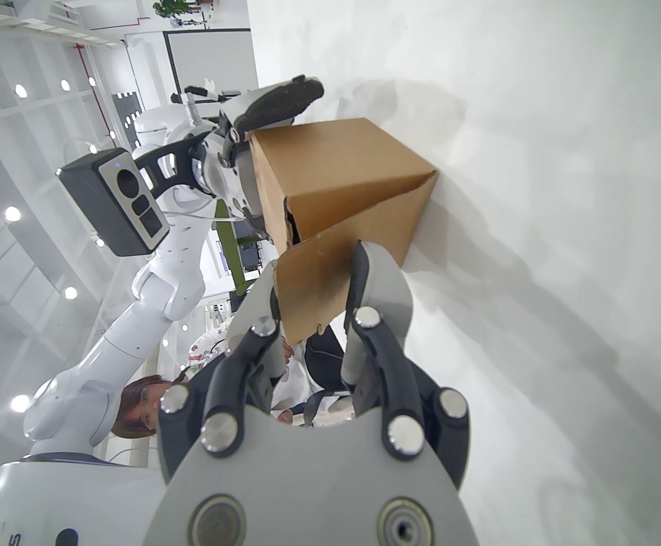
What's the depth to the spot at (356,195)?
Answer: 11.4 cm
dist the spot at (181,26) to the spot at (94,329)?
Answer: 557.2 cm
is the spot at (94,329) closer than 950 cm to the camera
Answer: yes
